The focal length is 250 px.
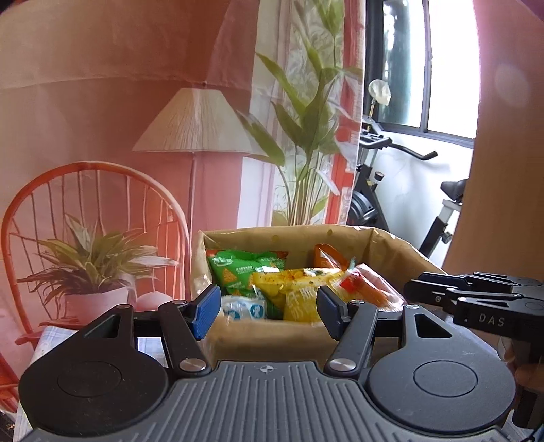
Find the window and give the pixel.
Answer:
(442, 68)

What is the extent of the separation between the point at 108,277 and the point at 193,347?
0.449 meters

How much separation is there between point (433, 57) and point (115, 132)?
181.7 centimetres

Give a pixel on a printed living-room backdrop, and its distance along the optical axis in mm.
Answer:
[136, 119], 352 mm

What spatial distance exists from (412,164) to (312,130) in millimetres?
1048

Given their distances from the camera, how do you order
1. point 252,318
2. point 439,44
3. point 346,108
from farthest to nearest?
point 439,44 > point 346,108 > point 252,318

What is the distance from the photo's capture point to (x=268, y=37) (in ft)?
1.370

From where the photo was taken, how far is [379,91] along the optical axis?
1.494 meters

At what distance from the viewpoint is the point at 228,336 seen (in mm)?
165

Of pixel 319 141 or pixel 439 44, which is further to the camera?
pixel 439 44

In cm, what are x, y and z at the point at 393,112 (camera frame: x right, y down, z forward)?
(92.8, -86.0, 155.2)

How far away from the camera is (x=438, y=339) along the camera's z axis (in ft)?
0.204

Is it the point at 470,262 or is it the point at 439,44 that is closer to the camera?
the point at 470,262

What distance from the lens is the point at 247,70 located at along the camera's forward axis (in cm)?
42.7

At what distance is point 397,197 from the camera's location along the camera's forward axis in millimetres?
1437

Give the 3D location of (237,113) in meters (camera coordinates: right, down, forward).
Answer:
(-0.057, -0.226, 0.454)

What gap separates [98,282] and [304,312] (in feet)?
1.293

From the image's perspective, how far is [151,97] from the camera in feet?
1.152

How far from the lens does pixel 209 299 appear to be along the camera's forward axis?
0.113 meters
